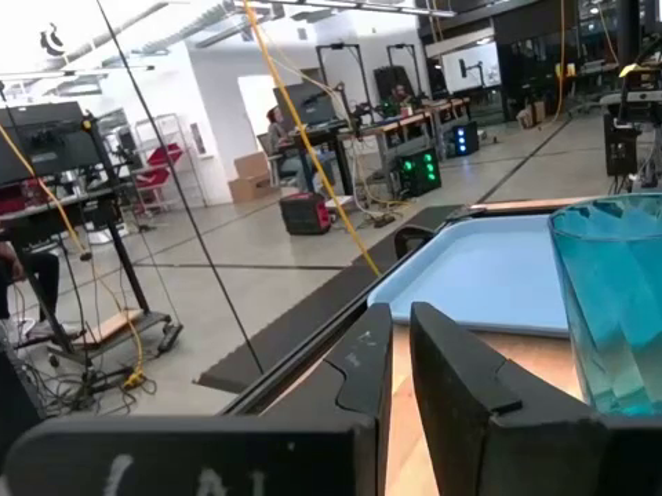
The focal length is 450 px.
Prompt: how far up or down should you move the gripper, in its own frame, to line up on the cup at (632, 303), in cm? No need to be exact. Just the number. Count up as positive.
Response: -4

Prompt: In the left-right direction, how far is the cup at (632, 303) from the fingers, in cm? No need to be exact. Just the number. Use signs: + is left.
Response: -13

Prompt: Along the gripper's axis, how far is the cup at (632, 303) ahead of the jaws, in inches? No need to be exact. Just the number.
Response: 4

